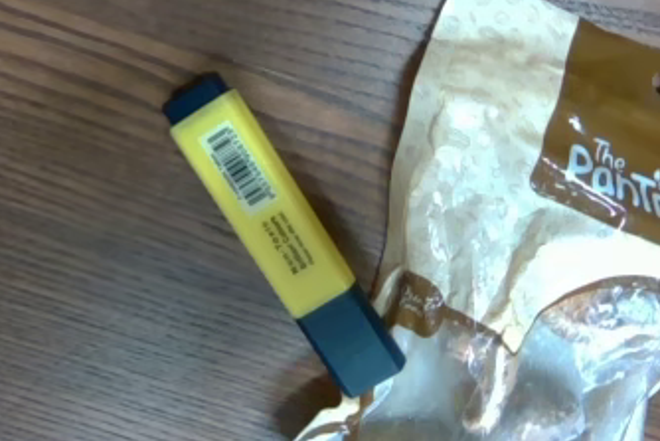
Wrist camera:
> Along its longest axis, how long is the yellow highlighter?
Approx. 11.5 cm.
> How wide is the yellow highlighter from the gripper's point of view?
Approx. 2.4 cm.
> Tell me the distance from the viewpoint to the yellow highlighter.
Approx. 20.3 cm.
